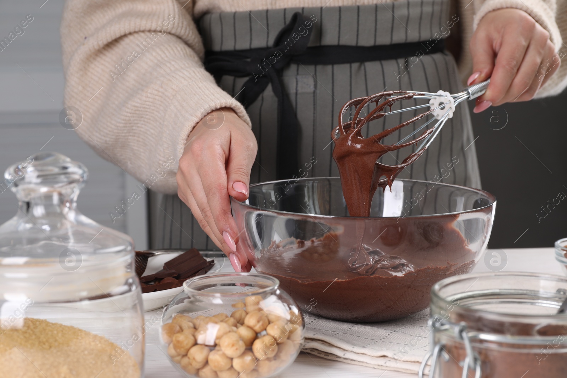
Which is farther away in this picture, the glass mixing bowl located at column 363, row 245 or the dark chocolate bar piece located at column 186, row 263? dark chocolate bar piece
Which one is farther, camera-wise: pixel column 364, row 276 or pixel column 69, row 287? pixel column 364, row 276
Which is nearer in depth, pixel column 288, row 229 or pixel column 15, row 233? pixel column 15, row 233
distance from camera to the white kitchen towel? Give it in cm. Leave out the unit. 73.1
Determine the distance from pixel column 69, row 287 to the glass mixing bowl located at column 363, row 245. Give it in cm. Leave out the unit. 25.8
